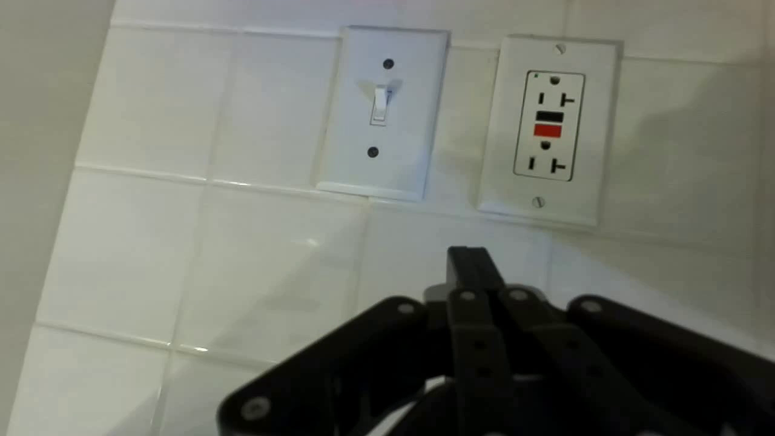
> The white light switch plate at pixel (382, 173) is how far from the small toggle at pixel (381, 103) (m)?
I'd say 0.046 m.
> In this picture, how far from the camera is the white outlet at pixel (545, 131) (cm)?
Estimated at 26.5 cm.
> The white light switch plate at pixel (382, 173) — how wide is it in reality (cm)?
6.9 cm, roughly.
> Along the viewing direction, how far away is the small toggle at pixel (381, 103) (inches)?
11.1 in from the camera.
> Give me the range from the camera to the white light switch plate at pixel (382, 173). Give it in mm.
Looks like 275 mm.
